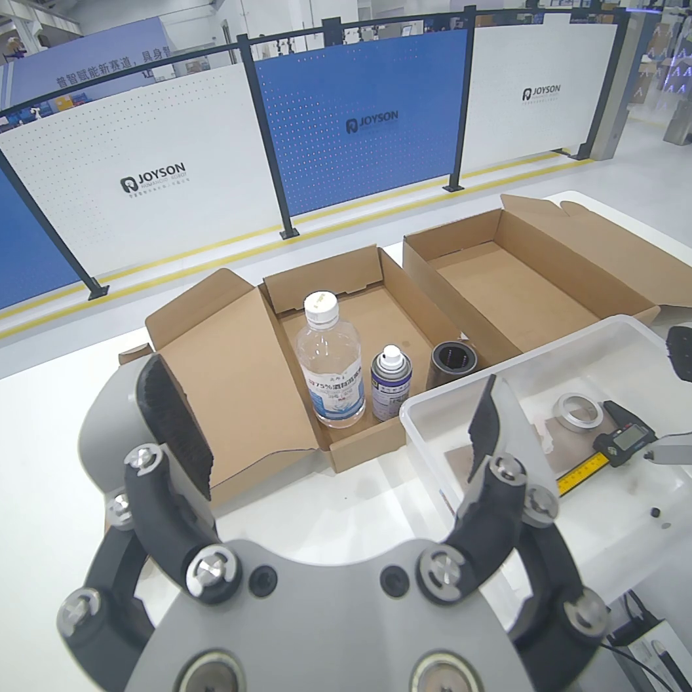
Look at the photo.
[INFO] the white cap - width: 3.0 cm
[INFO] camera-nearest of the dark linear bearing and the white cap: the white cap
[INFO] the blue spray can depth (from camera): 33.5 cm
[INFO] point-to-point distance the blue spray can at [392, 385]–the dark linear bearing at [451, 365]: 9.5 cm
